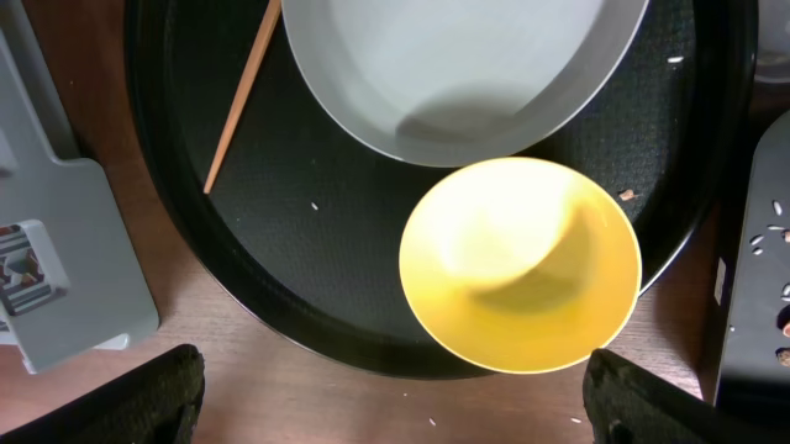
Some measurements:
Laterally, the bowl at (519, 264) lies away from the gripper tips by eight centimetres right.
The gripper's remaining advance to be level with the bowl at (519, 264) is fourteen centimetres.
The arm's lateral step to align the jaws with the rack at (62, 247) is twenty-six centimetres left.
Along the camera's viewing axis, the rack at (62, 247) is thirty-one centimetres out.
